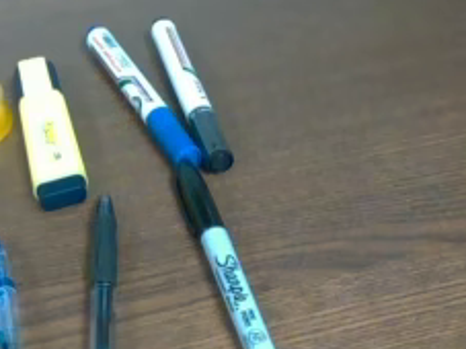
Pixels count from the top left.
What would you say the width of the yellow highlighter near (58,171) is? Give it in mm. Just about 26 millimeters.
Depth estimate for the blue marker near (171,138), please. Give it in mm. I'd estimate 339 millimeters.
